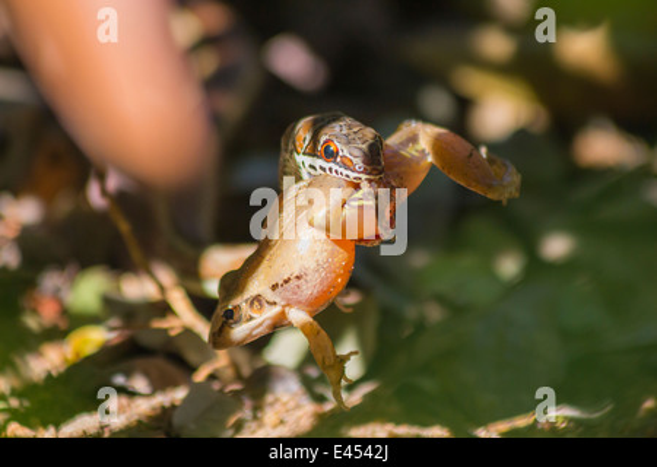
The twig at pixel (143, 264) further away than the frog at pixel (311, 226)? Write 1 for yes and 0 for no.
1
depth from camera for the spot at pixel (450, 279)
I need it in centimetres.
About 27.3 centimetres.
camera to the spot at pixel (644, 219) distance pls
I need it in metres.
It's roughly 0.261 metres from the lens.
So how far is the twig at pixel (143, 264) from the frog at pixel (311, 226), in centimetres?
The distance is about 6.8 centimetres.
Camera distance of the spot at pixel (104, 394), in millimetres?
About 186 millimetres.
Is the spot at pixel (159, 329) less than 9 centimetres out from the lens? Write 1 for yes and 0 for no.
0
